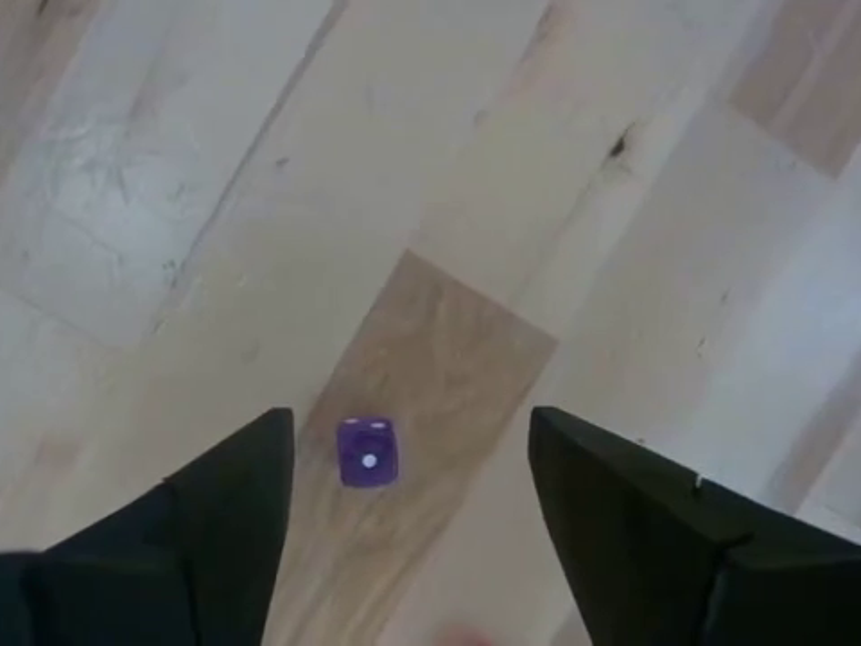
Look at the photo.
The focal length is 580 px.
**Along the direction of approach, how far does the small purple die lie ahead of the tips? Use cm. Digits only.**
2.1

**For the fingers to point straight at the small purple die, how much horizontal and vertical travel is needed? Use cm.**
left 1.0, down 1.7

